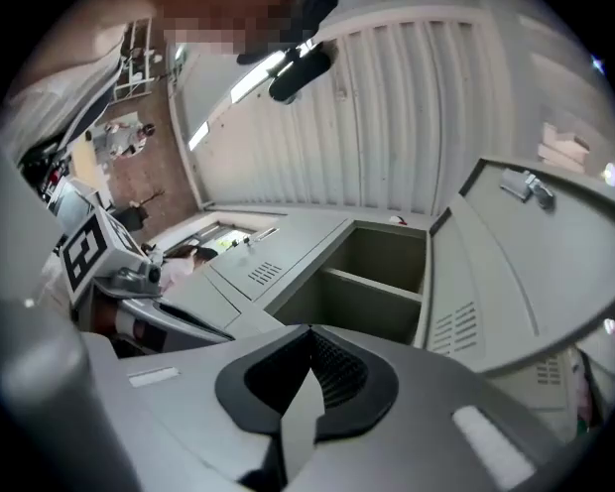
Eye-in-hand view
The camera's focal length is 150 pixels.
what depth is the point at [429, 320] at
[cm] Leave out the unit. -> 17.4
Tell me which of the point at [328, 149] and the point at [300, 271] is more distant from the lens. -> point at [328, 149]
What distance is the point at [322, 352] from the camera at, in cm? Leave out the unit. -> 8.7
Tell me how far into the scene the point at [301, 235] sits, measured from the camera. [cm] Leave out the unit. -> 47.8
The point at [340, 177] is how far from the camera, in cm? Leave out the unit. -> 151.3
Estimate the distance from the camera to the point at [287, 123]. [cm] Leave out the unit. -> 147.4
